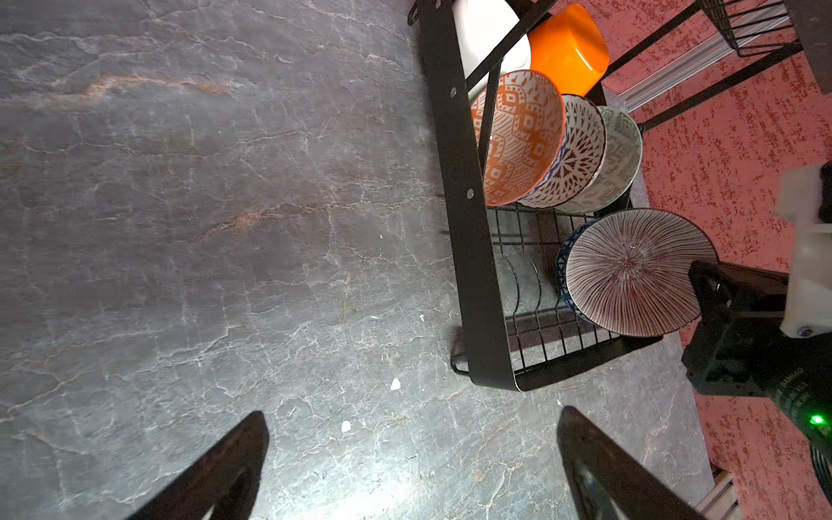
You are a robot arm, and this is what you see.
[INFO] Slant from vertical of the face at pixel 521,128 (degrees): 9
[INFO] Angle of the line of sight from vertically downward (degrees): 34
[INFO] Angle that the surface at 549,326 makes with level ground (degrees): 1
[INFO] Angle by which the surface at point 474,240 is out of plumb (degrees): 1
